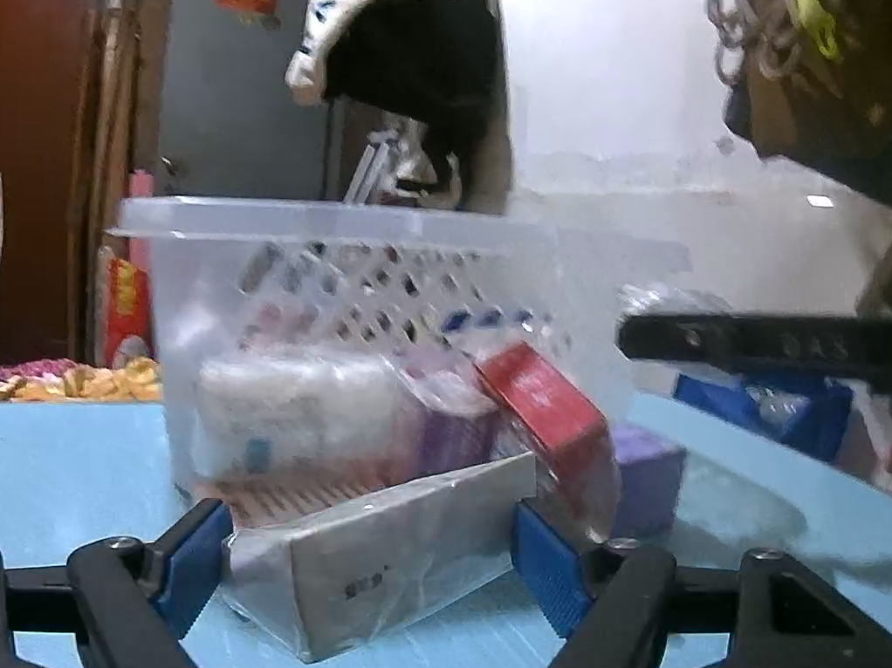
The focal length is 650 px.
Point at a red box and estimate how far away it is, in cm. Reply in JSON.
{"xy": [566, 431], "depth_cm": 21.6}
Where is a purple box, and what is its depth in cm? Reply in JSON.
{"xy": [648, 462], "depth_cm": 26.0}
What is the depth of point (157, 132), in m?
2.508
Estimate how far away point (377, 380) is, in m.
0.237
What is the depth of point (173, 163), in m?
2.562
